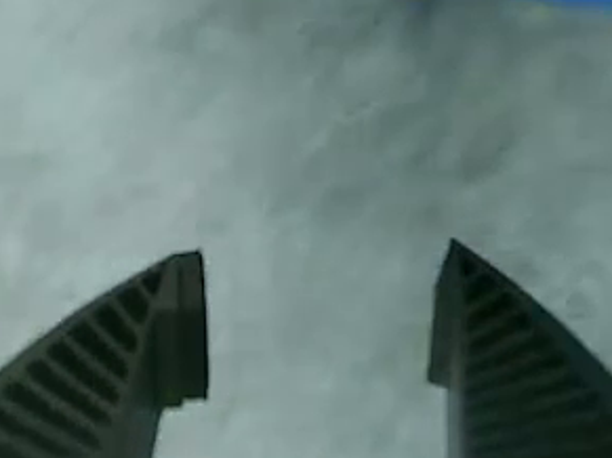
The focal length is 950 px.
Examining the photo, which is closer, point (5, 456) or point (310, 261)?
point (5, 456)

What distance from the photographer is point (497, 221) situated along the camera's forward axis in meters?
0.211

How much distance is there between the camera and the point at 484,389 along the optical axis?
0.345 ft

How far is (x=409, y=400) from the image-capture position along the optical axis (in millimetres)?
215

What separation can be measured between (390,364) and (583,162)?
61 mm

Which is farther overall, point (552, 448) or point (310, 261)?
point (310, 261)

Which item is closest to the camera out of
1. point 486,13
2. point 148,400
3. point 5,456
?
point 5,456

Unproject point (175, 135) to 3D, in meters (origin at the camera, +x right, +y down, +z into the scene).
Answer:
(-0.030, -0.021, 0.215)

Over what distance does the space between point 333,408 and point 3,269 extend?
0.269 feet

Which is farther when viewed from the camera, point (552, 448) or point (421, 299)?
point (421, 299)

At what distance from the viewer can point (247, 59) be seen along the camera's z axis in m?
0.212

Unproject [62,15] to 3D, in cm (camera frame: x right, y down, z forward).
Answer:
(-5.7, -5.0, 21.5)

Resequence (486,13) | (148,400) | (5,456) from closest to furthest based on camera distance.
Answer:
1. (5,456)
2. (148,400)
3. (486,13)

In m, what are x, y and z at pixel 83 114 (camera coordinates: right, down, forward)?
(-0.052, -0.026, 0.216)

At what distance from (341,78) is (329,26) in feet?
0.040

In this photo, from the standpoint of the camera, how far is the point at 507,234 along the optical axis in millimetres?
211

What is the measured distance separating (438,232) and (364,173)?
2.1 cm

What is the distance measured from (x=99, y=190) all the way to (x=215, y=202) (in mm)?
27

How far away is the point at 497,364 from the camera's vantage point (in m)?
0.110

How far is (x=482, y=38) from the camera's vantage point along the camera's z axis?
208 mm

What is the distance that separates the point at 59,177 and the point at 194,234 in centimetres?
3.4

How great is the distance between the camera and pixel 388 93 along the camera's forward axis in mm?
210

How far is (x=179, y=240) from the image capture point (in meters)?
0.216
